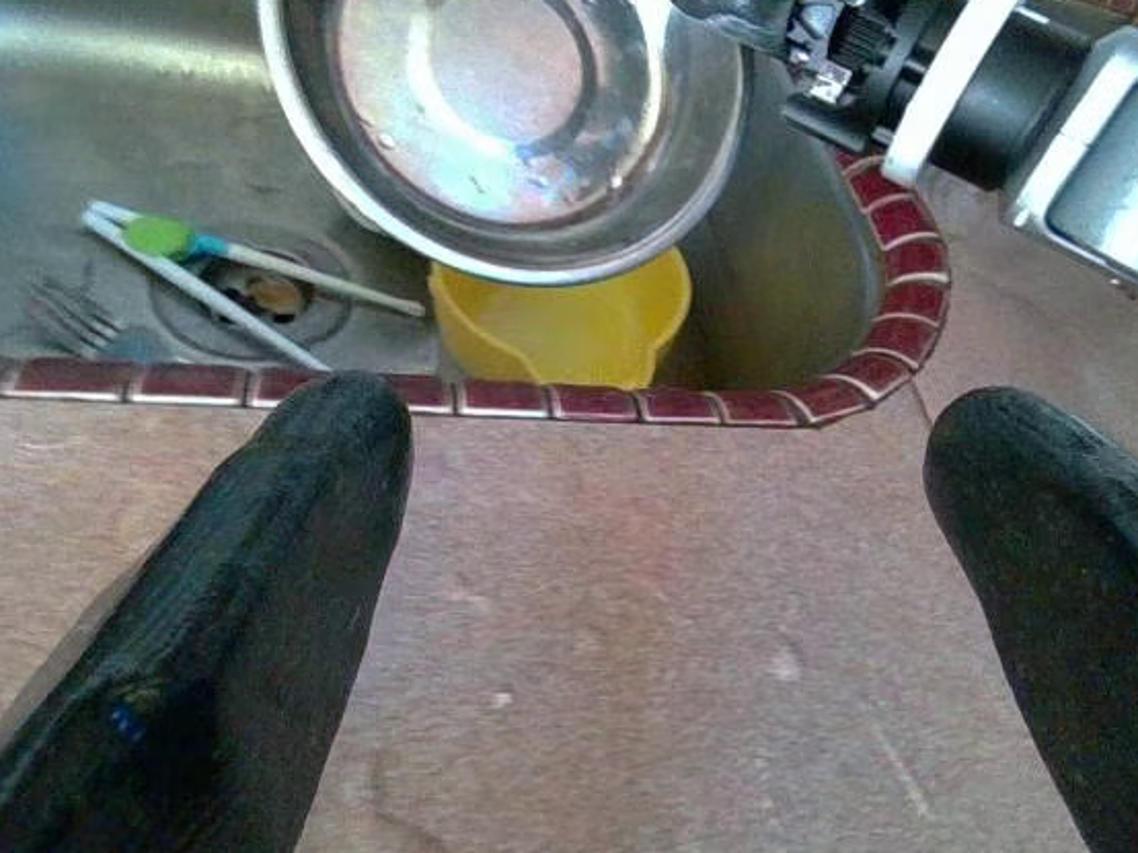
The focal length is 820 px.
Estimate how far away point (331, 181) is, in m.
0.211
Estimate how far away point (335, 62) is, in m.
0.230
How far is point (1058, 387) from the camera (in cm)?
23.0
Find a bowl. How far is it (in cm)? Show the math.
Position in the image: (508, 103)
Edges: (274, 79), (744, 79)
Size in the image = 744 - 274 = 470 px
Actual size ≈ 14.0 cm
Depth = focal length × actual size / size in the image = 820 × 14.0 / 470 = 24.4 cm
